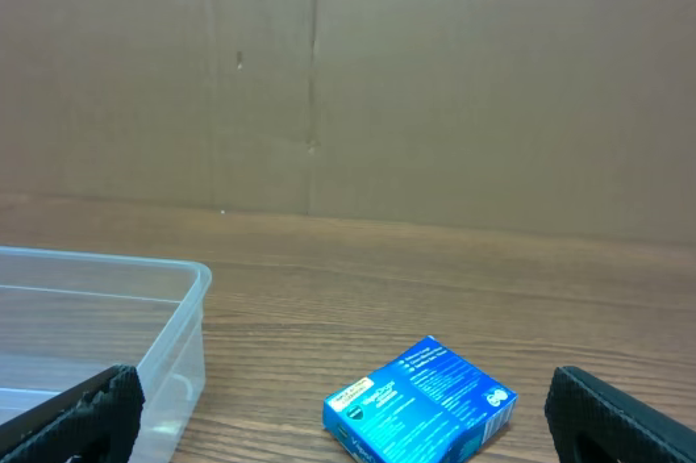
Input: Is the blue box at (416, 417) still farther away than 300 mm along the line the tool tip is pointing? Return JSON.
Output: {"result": false}
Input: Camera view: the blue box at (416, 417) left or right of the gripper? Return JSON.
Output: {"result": "right"}
